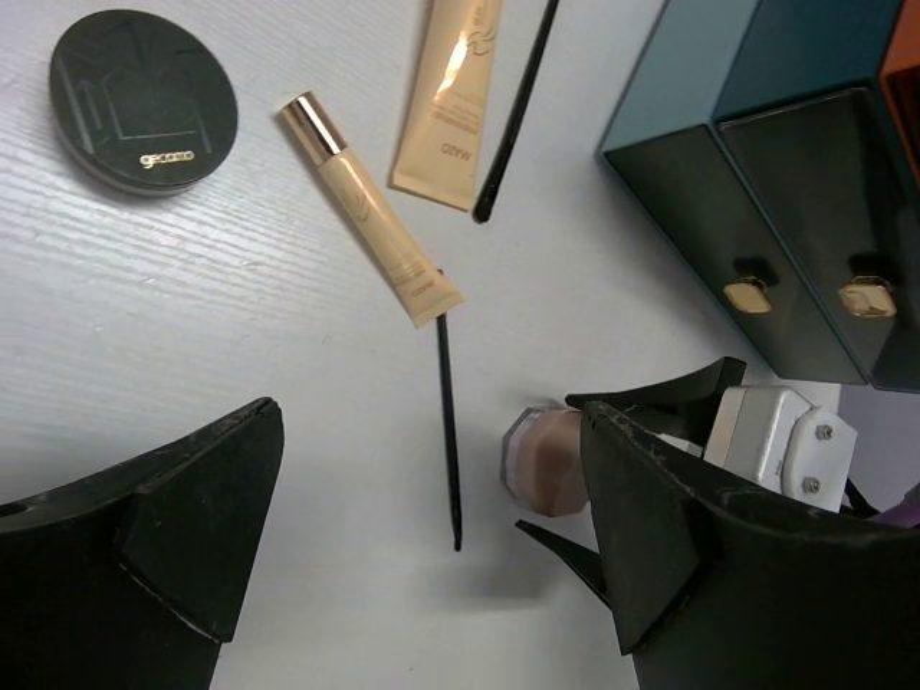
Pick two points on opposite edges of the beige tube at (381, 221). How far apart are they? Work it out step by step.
Actual size ~ 12.3 cm
Endpoints: (302, 96), (440, 313)
Size in the image = sqrt((440 - 302)**2 + (313 - 96)**2) = 257 px
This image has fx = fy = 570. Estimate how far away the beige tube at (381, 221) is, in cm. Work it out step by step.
Depth = focal length * actual size / size in the image = 570 * 12.3 / 257 = 27.3 cm
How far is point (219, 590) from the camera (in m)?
0.110
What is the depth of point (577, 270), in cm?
38.3
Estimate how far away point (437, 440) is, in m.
0.320
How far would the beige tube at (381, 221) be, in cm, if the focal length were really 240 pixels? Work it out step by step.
Depth = focal length * actual size / size in the image = 240 * 12.3 / 257 = 11.5 cm
